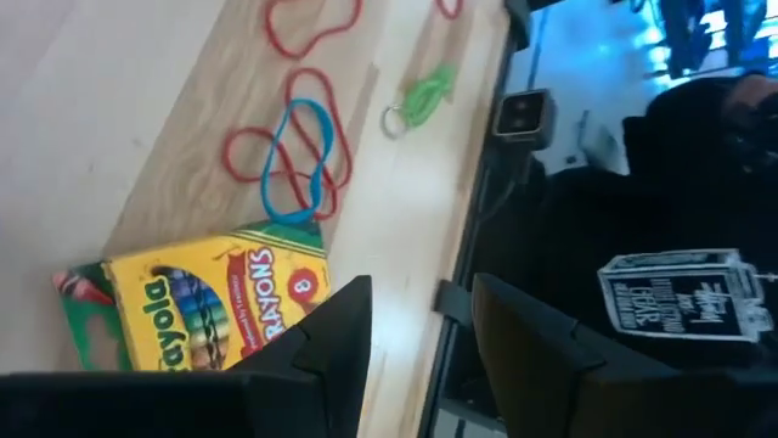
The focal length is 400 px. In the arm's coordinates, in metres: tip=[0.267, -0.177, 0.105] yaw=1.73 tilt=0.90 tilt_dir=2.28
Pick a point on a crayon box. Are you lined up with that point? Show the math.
Crayon box: pixel (208, 303)
Going straight down, the gripper lands at: (246, 276)
Offset right in the image ≈ -0.017 m
Offset up in the image ≈ -0.011 m
Image right, in the arm's axes = (cos(yaw), sin(yaw)) = (cos(1.73), sin(1.73)) = (-0.159, 0.987)
Image up, in the arm's axes = (-sin(yaw), cos(yaw)) = (-0.987, -0.159)
Move = offset right × image right + offset up × image up = -0.017 × (-0.159, 0.987) + (-0.011) × (-0.987, -0.159) = (0.014, -0.015) m
Target = tip + move = (0.267, -0.177) + (0.014, -0.015) = (0.281, -0.192) m
Distance to move = √(0.014² + (-0.015)²) = 0.021 m
Lined up (within 0.02 m)? 0.021 ≥ 0.02, so no
